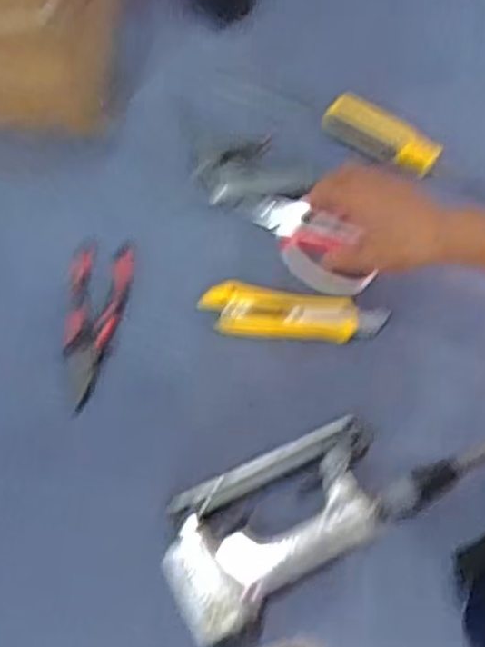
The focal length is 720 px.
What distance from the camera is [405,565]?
0.58m

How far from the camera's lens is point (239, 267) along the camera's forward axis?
671 mm

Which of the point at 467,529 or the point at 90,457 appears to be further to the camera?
the point at 90,457

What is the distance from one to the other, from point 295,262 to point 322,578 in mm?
287

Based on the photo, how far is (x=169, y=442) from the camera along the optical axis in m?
0.67

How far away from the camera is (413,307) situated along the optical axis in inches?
26.14

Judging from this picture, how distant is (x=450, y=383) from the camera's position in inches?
26.55

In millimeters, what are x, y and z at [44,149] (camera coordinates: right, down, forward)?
(-196, -171, 753)

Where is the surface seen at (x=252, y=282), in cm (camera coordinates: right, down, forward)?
(1.0, -3.7, 67.0)

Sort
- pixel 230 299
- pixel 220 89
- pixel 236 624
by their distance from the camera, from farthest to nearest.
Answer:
1. pixel 220 89
2. pixel 230 299
3. pixel 236 624

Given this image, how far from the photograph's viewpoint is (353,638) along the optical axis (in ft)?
1.85

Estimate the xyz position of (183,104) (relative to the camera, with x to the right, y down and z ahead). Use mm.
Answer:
(-57, -214, 742)

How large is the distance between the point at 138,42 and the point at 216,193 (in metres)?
0.15

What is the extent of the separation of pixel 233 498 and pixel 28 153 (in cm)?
40.5

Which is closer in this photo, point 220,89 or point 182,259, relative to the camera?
point 182,259

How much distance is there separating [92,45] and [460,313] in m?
0.41

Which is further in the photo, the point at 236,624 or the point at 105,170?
the point at 105,170

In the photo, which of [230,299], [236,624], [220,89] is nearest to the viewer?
[236,624]

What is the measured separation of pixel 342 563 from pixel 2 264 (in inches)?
17.93

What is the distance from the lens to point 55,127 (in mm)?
733

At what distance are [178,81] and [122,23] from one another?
73 mm

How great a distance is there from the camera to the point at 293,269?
675 mm

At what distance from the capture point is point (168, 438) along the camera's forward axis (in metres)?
0.67
